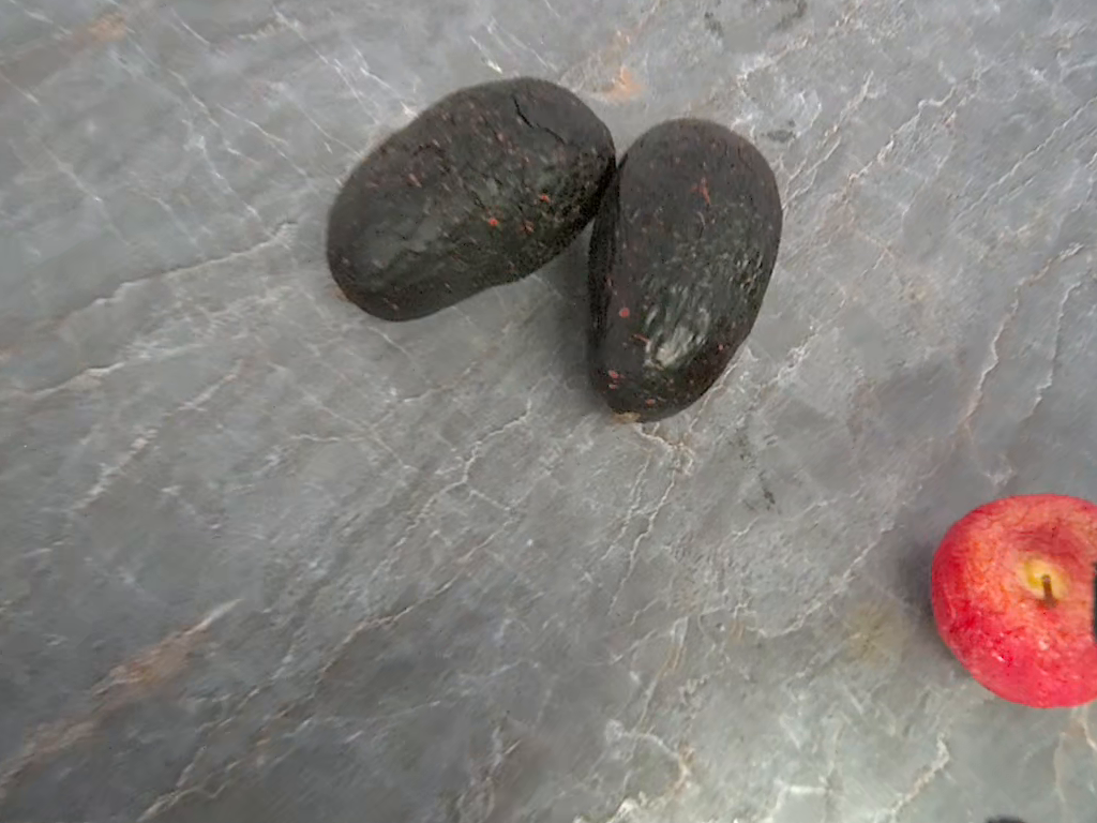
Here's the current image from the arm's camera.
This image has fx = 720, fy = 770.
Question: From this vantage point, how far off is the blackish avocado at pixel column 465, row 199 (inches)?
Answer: 7.9 inches.

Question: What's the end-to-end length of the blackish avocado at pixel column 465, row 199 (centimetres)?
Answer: 8.7 centimetres.

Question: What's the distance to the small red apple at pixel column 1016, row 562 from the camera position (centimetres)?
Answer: 19.5 centimetres.

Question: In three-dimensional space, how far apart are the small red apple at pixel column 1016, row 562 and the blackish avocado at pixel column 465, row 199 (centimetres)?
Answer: 17.7 centimetres.

